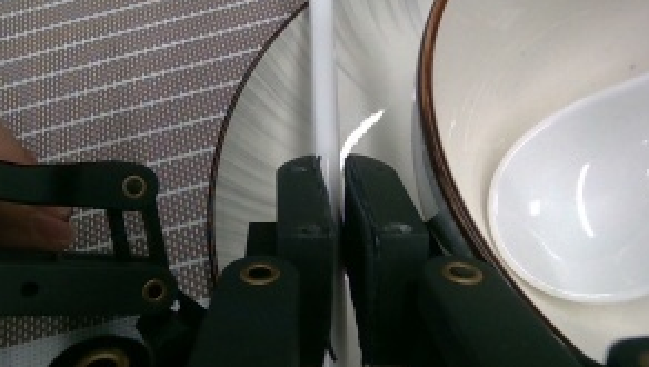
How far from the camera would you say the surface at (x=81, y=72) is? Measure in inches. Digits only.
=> 7.1
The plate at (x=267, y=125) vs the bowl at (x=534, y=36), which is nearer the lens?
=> bowl
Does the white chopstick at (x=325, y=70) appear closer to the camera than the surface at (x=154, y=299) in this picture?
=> No.
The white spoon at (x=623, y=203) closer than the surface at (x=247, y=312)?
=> No.
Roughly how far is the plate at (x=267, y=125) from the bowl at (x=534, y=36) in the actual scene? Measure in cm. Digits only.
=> 7.2
